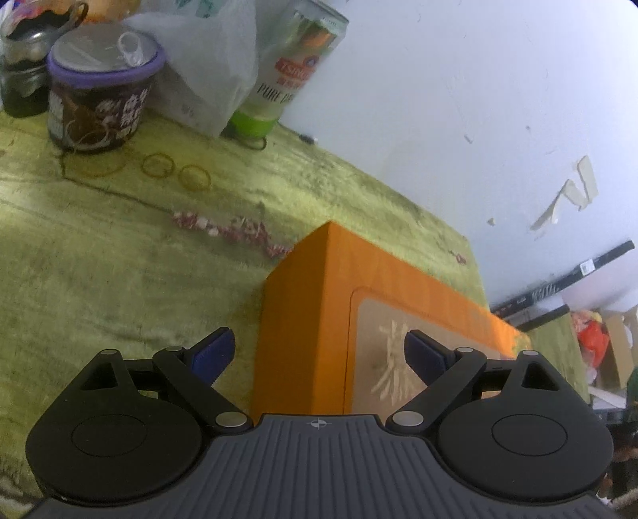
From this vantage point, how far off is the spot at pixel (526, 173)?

413 mm, roughly.

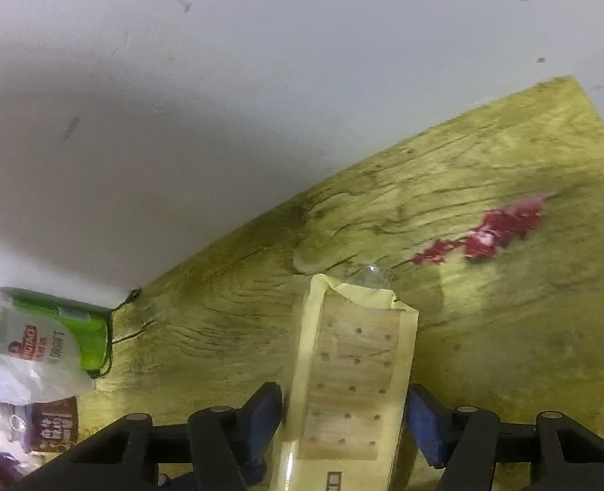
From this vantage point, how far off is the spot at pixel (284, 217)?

255 mm, roughly.

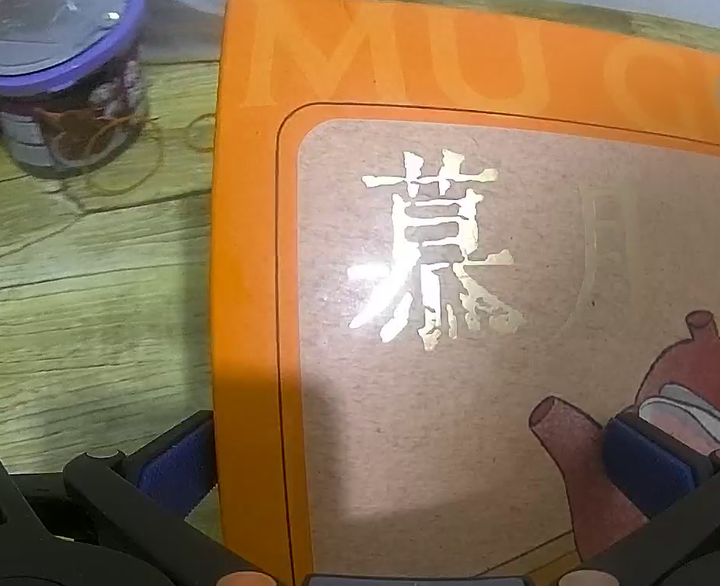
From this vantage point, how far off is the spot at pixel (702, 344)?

153 mm, roughly.

